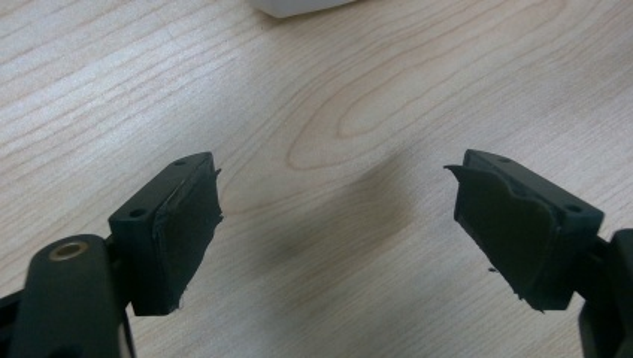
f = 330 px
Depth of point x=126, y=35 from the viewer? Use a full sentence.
The camera sees point x=126, y=35 at a depth of 12.0 cm.
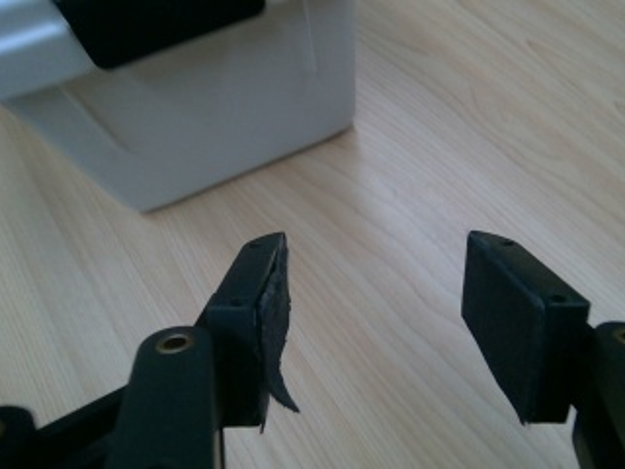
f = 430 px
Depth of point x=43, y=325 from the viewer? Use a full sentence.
The camera sees point x=43, y=325 at a depth of 25.3 cm.
